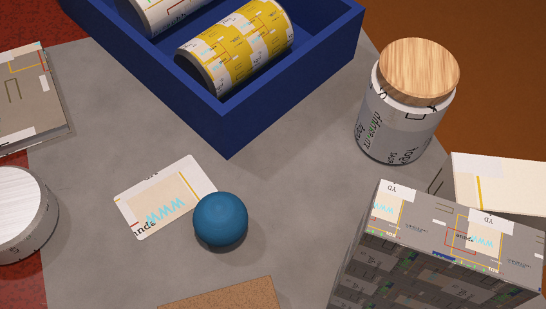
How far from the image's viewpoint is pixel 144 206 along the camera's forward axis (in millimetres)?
442

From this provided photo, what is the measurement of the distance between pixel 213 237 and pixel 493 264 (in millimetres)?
223

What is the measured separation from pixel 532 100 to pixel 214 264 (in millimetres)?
1576

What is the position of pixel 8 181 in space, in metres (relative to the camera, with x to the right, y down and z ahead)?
(-0.234, 0.024, 0.415)

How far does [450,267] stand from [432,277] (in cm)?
2.1

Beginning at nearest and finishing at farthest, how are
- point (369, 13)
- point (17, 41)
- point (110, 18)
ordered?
point (110, 18) → point (17, 41) → point (369, 13)

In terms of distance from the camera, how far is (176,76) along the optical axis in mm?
430

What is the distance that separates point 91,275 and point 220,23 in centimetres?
27.3

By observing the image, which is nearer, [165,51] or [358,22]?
[358,22]

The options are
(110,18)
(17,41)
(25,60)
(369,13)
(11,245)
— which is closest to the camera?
(11,245)

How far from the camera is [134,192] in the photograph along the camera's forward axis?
450 millimetres

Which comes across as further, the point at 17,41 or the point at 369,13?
the point at 369,13

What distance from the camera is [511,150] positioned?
1519mm

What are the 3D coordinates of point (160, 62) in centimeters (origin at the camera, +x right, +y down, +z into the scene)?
(-10.6, -8.6, 43.9)

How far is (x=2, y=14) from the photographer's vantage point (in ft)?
1.88

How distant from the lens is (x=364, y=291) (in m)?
0.33

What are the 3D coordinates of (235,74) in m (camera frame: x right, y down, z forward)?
(-0.038, -0.081, 0.474)

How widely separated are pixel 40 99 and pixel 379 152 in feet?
1.16

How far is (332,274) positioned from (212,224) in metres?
0.12

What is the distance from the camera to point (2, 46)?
0.55 m

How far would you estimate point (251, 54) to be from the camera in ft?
1.57

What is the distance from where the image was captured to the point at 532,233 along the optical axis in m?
0.25
